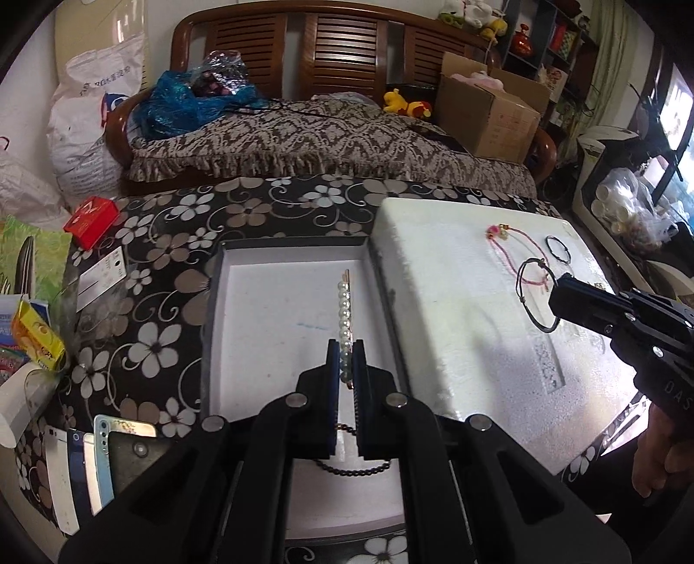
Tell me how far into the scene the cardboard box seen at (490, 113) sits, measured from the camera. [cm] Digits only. 67.0
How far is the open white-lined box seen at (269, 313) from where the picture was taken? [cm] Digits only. 27.3
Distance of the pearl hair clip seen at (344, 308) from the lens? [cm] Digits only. 14.3
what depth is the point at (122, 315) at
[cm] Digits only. 24.4
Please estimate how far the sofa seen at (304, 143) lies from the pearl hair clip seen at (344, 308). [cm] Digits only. 71.1
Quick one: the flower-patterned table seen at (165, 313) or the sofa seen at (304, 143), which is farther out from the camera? sofa
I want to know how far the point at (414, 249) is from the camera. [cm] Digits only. 22.3
